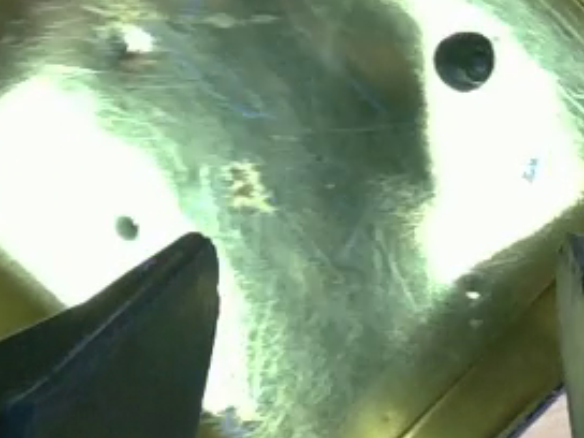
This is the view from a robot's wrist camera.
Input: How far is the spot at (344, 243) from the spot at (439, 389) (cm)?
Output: 4.8cm
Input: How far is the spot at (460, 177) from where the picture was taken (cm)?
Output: 23.9cm
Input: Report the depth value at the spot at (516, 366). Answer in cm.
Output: 23.7cm
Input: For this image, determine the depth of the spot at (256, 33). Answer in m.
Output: 0.235m
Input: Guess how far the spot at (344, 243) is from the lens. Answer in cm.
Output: 24.6cm
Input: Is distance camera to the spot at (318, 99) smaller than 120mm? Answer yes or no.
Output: no
